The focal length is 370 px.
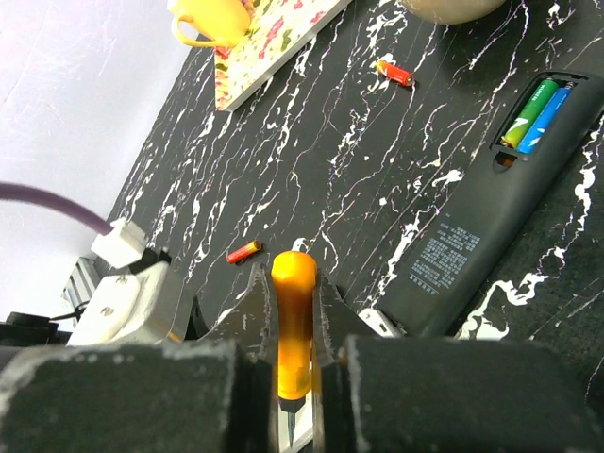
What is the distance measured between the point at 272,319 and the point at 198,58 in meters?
0.710

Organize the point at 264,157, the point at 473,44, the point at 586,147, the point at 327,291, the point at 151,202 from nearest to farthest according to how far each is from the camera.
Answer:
the point at 327,291, the point at 586,147, the point at 473,44, the point at 264,157, the point at 151,202

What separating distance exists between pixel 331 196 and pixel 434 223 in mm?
114

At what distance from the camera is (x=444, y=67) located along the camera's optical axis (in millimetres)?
296

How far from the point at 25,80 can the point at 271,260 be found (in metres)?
0.577

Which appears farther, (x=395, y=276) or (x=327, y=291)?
(x=395, y=276)

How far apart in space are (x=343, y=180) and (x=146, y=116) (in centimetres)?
57.7

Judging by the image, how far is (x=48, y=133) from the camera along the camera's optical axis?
65.2 cm

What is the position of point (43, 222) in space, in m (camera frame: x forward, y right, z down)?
(0.688, -0.493, -0.016)

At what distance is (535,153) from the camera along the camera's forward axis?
0.680 feet

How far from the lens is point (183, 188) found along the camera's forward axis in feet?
1.775

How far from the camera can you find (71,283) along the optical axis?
0.727 meters

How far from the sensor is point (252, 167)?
436mm

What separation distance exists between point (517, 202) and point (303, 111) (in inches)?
10.15

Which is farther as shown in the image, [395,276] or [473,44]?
[473,44]

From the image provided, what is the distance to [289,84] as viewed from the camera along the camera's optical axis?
442 millimetres

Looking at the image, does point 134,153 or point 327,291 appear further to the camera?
point 134,153

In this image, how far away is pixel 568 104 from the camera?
0.204 meters

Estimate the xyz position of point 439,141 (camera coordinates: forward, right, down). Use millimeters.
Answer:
(276, 100, -67)

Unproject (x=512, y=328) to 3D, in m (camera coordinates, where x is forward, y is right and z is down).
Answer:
(0.204, 0.115, 0.055)

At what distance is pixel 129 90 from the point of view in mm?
711

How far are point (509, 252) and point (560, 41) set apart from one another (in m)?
0.145

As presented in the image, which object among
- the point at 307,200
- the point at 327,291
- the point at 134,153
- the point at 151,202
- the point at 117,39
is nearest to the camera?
the point at 327,291
